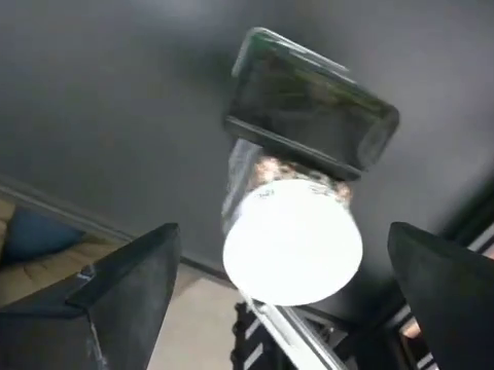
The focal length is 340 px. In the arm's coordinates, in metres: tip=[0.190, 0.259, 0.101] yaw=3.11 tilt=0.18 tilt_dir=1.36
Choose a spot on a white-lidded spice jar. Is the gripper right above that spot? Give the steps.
White-lidded spice jar: at (292, 245)
Going straight down, the gripper lands at: (290, 215)
Error right in the image ≈ 0.001 m
Error up in the image ≈ -0.012 m
Image right, in the arm's axes = (cos(yaw), sin(yaw)) = (cos(3.11), sin(3.11)) = (-1.000, 0.032)
Image up, in the arm's axes = (-sin(yaw), cos(yaw)) = (-0.032, -1.000)
Move = error right × image right + error up × image up = 0.001 × (-1.000, 0.032) + (-0.012) × (-0.032, -1.000) = (-0.001, 0.012) m
Goal = tip + move = (0.190, 0.259) + (-0.001, 0.012) = (0.189, 0.271) m
Distance to move = √((-0.001)² + 0.012²) = 0.012 m
Lined up (within 0.02 m)? 0.012 < 0.02, so yes
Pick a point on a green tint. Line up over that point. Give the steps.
Green tint: at (309, 98)
Going straight down, the gripper lands at: (290, 215)
Error right in the image ≈ 0.006 m
Error up in the image ≈ 0.036 m
Image right, in the arm's axes = (cos(yaw), sin(yaw)) = (cos(3.11), sin(3.11)) = (-1.000, 0.032)
Image up, in the arm's axes = (-sin(yaw), cos(yaw)) = (-0.032, -1.000)
Move = error right × image right + error up × image up = 0.006 × (-1.000, 0.032) + 0.036 × (-0.032, -1.000) = (-0.007, -0.036) m
Goal = tip + move = (0.190, 0.259) + (-0.007, -0.036) = (0.183, 0.223) m
Distance to move = √((-0.007)² + (-0.036)²) = 0.037 m
Already lined up (within 0.02 m)? 0.037 ≥ 0.02, so no
